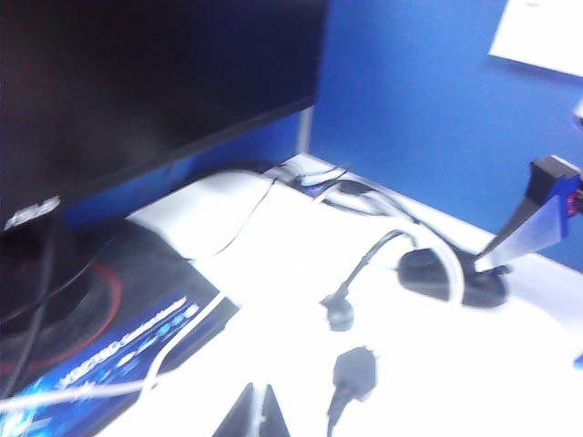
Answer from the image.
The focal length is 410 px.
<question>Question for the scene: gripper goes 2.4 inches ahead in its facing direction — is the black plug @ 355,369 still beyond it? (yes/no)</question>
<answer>Yes</answer>
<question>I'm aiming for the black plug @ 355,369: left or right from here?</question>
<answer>Right</answer>
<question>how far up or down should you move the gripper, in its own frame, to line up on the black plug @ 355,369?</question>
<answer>6.3 inches down</answer>
